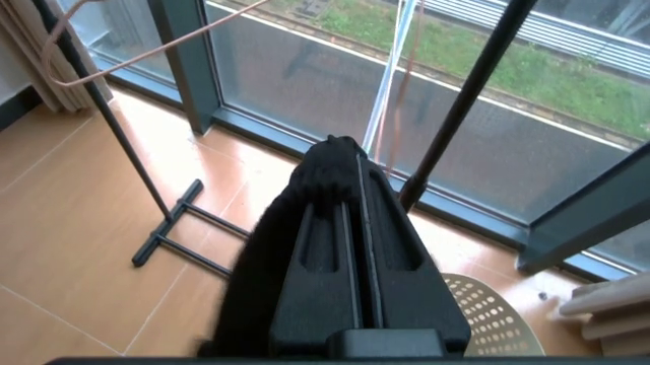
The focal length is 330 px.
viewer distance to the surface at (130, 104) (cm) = 158.5
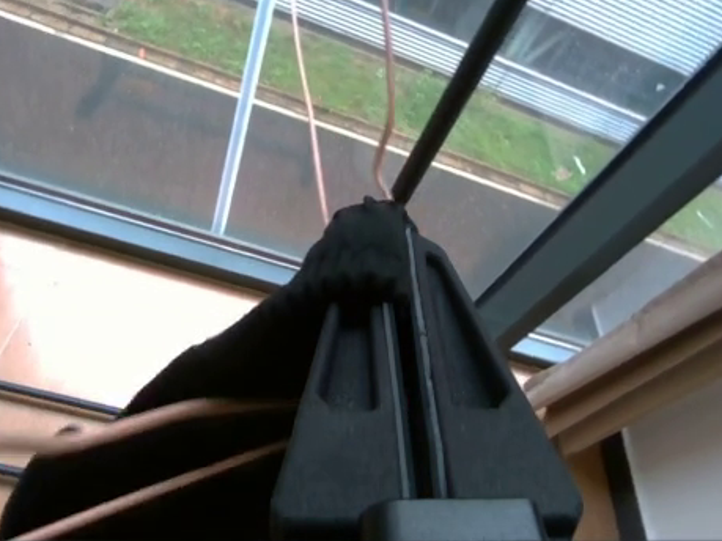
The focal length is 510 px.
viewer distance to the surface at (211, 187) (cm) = 128.6
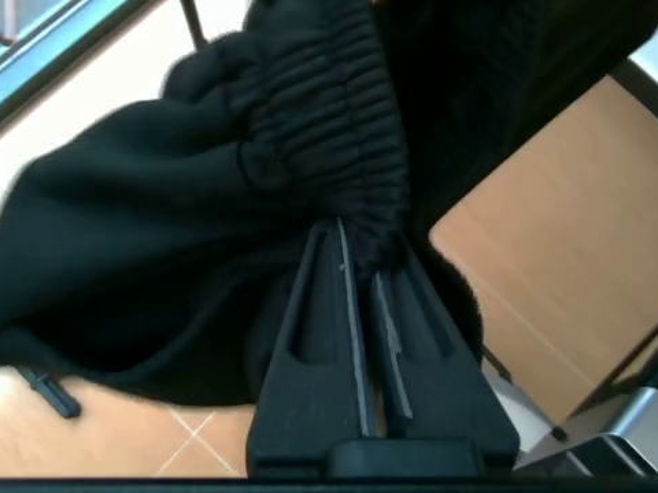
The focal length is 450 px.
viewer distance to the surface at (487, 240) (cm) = 130.8
